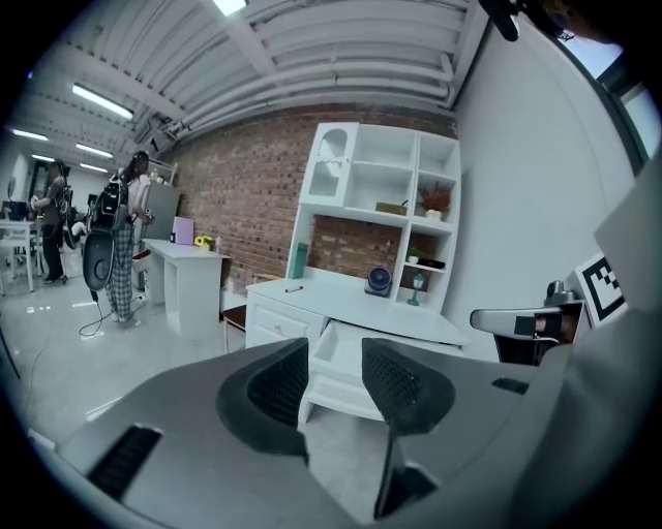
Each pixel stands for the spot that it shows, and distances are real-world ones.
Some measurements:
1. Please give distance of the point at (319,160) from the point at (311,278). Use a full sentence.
The actual distance between the point at (319,160) and the point at (311,278) is close to 84.4 centimeters.
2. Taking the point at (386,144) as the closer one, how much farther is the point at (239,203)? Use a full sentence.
With the point at (386,144) set to zero depth, the point at (239,203) sits at 45.7 centimeters.
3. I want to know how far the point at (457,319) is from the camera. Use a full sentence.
The depth at the point at (457,319) is 80.7 centimeters.
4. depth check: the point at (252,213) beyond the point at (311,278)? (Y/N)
Y
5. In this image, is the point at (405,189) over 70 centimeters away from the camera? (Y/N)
Y
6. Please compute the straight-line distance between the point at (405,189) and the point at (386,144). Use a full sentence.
The estimated distance from the point at (386,144) to the point at (405,189) is 39.1 centimeters.
